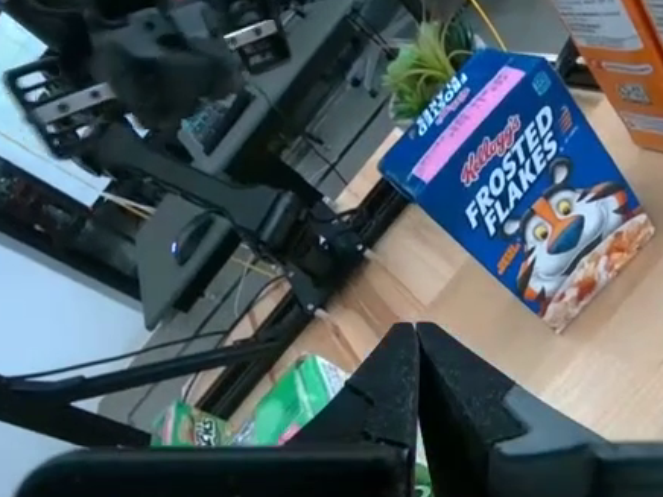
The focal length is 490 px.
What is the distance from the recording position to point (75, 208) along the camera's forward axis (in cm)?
324.1

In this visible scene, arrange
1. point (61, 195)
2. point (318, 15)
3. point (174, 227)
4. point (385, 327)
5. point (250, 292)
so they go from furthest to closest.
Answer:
point (61, 195)
point (174, 227)
point (318, 15)
point (250, 292)
point (385, 327)

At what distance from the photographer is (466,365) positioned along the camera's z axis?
80 mm

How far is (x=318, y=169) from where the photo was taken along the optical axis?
125.25 inches

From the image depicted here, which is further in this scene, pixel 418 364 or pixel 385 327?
pixel 385 327

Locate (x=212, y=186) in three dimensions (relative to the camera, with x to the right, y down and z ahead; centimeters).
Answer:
(-15.2, -8.0, 65.0)

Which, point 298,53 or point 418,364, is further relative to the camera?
point 298,53

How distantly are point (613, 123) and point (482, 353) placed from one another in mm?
160

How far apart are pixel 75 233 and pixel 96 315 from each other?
1.825ft

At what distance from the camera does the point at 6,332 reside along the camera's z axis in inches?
116.60

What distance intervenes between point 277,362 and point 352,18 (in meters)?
0.664

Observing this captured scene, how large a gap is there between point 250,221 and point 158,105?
12.44 inches

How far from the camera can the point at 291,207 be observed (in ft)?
2.090

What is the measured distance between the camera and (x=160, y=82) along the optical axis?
306mm

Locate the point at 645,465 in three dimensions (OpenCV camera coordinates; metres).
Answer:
(0.022, 0.015, 0.033)

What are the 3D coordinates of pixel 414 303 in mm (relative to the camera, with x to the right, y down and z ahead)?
(96, 63, 564)

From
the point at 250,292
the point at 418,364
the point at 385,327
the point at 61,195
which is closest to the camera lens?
the point at 418,364

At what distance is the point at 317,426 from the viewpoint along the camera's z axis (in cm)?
6.2

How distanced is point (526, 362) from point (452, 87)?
143 millimetres

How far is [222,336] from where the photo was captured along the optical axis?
0.886m

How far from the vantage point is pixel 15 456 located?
9.054 ft

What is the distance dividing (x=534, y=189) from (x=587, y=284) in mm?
68

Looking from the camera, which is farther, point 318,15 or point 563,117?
point 318,15
